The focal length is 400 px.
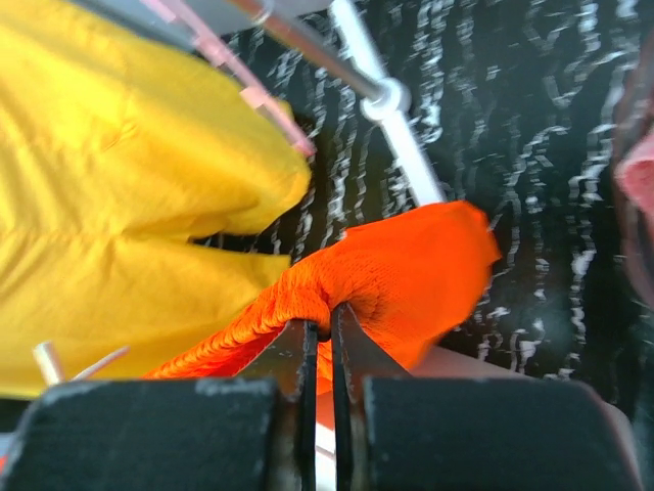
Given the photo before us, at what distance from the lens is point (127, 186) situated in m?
0.473

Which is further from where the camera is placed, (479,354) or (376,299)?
(479,354)

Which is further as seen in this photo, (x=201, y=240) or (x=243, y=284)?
(x=201, y=240)

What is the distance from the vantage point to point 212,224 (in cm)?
60.9

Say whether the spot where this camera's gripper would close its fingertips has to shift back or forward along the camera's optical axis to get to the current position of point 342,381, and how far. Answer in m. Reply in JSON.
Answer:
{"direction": "back", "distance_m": 0.076}

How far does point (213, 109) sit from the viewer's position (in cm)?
50.1

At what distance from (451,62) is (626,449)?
1.549 feet

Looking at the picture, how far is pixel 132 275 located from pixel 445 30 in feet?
1.660

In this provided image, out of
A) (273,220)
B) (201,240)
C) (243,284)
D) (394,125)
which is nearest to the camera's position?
(394,125)

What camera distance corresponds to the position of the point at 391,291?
0.508ft

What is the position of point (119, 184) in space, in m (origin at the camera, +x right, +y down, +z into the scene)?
(-0.249, -0.077, 0.466)

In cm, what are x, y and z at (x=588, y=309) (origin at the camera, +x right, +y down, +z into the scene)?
(26.9, 6.2, 41.4)

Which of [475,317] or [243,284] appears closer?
[475,317]

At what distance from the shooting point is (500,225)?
46.8cm

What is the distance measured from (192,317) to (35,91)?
0.302 meters

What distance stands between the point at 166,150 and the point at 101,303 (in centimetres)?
19.6

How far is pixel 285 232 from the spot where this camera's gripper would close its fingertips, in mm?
512

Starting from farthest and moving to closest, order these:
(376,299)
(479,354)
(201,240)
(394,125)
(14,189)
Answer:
(201,240) > (394,125) > (479,354) > (14,189) > (376,299)

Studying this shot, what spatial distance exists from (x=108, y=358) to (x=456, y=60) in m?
0.558

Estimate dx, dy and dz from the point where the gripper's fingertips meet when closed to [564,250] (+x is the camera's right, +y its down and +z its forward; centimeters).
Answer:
(25.4, -1.9, 28.0)

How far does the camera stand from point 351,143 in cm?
59.1

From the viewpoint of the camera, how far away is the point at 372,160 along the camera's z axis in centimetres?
56.9

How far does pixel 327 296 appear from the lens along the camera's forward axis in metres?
0.128

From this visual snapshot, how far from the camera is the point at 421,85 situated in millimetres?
531

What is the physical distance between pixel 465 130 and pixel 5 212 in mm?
516

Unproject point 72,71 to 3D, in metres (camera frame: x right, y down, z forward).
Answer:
(-0.256, -0.177, 0.391)

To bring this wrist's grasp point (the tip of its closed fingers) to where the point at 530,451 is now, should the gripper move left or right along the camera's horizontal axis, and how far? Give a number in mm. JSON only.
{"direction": "right", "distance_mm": 17}
